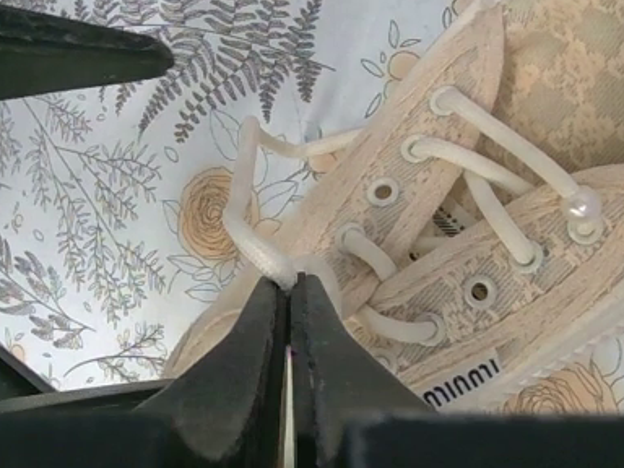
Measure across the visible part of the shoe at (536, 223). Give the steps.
Physical size ≈ 9.2 cm
Endpoints: (427, 52), (607, 334)
Size in the image = √((607 − 427)² + (334 − 52)²) = 335 px
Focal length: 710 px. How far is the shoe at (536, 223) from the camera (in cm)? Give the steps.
Distance from the camera = focal length × physical size ÷ size in the image = 710 × 9.2 ÷ 335 = 19.5 cm
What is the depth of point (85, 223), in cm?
33.2
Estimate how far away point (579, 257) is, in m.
0.178
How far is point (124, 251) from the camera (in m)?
0.319
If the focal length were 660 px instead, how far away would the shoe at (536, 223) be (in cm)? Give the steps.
Distance from the camera = focal length × physical size ÷ size in the image = 660 × 9.2 ÷ 335 = 18.1 cm
